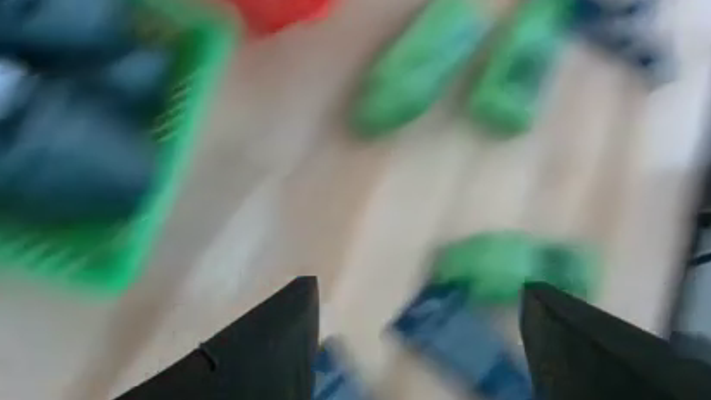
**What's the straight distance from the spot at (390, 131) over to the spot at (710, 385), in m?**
0.249 m

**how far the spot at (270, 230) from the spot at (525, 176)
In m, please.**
0.163 m

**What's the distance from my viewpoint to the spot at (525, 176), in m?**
0.340 m

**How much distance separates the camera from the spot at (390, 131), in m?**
0.305 m

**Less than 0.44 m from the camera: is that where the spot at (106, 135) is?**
Yes

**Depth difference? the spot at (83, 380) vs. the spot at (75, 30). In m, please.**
0.049 m

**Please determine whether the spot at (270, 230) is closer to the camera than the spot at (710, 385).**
No

